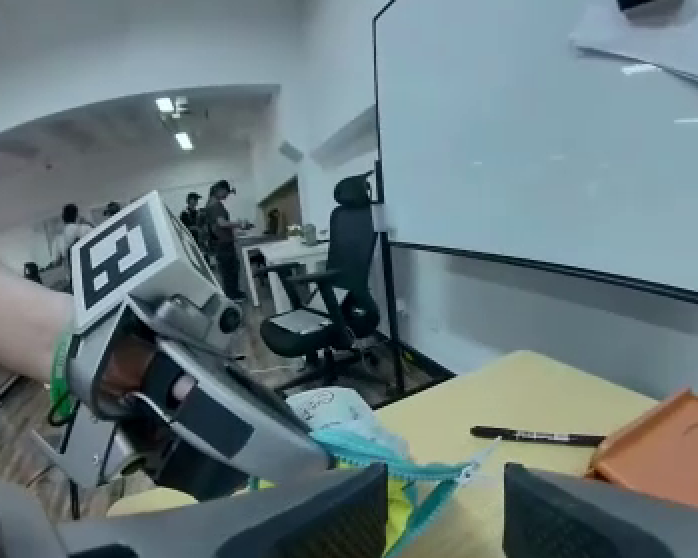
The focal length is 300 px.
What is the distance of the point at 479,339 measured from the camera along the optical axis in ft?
3.808

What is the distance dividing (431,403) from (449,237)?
0.572 metres

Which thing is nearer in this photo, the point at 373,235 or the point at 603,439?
the point at 603,439

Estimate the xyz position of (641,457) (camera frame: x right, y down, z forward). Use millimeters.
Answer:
(184, 117, 114)

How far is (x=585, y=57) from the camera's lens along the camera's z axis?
0.363 meters

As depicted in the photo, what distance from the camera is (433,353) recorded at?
4.995ft

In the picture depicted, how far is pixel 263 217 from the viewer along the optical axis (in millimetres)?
4712

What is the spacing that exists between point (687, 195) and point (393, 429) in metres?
0.529

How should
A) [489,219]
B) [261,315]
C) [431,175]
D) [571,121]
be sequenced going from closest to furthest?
[571,121] → [489,219] → [431,175] → [261,315]

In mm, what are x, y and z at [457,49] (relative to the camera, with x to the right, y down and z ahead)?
(226, -590, 647)

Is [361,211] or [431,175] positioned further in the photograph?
[361,211]

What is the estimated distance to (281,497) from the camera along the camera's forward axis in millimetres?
71

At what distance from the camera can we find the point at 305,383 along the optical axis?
1686 millimetres

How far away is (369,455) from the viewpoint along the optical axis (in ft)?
0.483

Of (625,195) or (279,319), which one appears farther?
(279,319)

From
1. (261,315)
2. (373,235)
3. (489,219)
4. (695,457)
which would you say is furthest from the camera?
(261,315)

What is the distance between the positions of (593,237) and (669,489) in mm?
465

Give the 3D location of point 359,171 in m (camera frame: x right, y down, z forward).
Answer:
(0.044, -0.700, 1.977)

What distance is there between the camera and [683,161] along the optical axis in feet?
0.828

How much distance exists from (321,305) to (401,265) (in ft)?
1.583

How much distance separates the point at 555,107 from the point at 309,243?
1727 millimetres

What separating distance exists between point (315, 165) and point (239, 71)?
3.282 ft

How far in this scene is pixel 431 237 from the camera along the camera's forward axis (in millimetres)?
894
